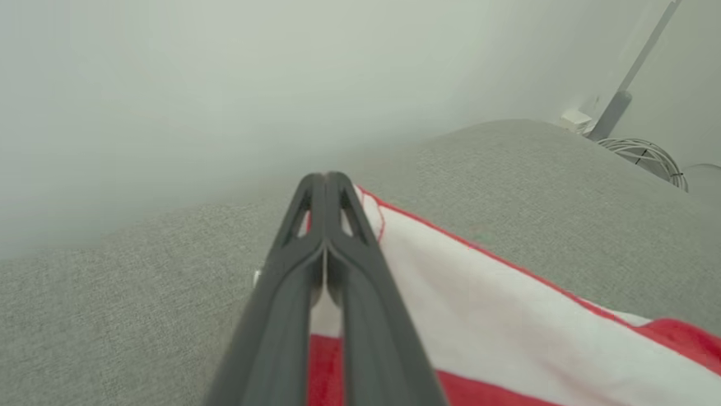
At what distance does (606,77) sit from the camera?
3.051 feet

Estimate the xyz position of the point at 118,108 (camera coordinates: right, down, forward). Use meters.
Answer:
(-0.209, -0.081, 0.315)

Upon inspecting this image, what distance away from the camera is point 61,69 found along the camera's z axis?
0.868ft

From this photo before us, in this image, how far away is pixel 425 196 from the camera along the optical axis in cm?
33.8

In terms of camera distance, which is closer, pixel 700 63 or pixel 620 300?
pixel 620 300

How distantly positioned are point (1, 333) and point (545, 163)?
17.55 inches

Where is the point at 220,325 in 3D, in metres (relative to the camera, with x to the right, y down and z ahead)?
(-0.074, 0.065, 0.212)

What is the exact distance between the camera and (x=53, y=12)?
0.781 ft

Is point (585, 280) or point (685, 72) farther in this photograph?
point (685, 72)

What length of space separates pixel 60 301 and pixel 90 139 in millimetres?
170

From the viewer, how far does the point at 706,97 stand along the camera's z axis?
2.675ft

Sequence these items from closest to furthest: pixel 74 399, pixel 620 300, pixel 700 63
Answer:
1. pixel 74 399
2. pixel 620 300
3. pixel 700 63

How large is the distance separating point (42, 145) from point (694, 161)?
1098 mm

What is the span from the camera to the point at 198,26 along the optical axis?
1.041ft

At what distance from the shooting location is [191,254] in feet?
0.81

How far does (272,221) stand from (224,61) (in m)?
0.17

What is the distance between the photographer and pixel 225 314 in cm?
21.8

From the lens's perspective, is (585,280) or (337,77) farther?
(337,77)

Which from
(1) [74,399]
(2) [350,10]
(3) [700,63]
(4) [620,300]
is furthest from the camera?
(3) [700,63]

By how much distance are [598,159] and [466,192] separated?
0.632ft

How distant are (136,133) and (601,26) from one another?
2.692 feet

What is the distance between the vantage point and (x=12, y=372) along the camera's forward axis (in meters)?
0.17

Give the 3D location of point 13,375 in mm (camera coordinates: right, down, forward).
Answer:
(-157, 80, 166)
